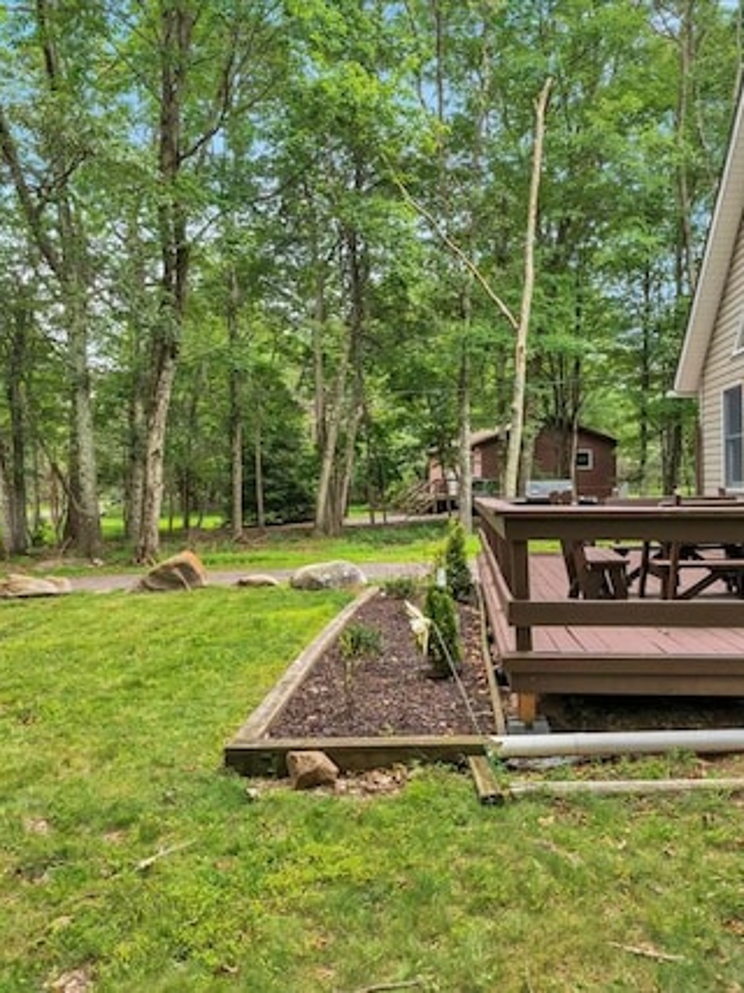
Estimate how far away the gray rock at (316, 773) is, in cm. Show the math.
Edge pixels: (286, 770), (339, 770)
True span ≈ 23.5 cm
Span in pixels = 339 − 286 = 53 px
Focal length ≈ 740 px
Distance = focal length × true span / span in pixels = 740 × 23.5 / 53 = 328.1 cm
